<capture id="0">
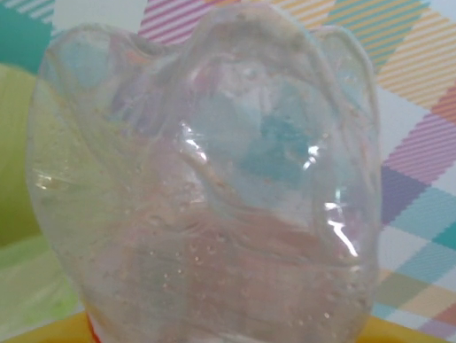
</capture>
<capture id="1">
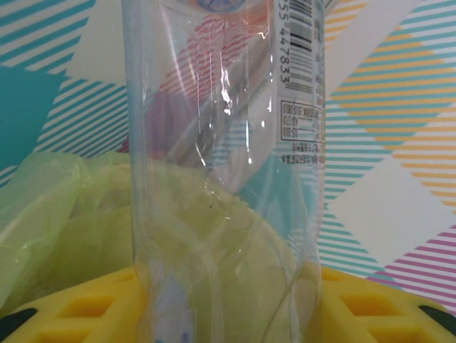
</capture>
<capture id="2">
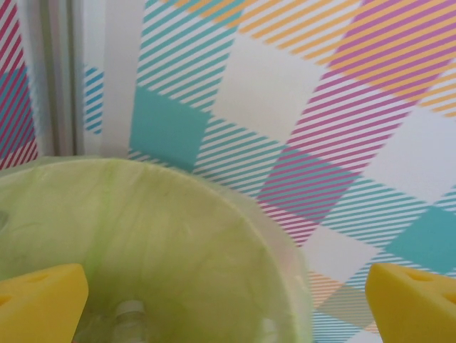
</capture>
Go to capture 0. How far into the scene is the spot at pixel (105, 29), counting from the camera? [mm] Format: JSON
{"answer_mm": 369}
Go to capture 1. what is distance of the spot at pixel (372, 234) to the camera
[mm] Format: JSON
{"answer_mm": 302}
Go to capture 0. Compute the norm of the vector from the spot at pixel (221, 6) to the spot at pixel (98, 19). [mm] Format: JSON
{"answer_mm": 129}
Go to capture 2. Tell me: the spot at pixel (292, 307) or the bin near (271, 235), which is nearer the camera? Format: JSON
{"answer": "spot at pixel (292, 307)"}
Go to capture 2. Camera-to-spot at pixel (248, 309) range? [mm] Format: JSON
{"answer_mm": 255}
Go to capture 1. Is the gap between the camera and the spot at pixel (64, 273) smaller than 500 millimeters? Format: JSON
{"answer": true}
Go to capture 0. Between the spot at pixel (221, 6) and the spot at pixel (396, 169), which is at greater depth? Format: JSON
{"answer": "spot at pixel (396, 169)"}
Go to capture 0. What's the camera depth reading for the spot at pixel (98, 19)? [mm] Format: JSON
{"answer_mm": 366}
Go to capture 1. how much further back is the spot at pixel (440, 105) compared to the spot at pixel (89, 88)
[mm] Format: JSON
{"answer_mm": 55}
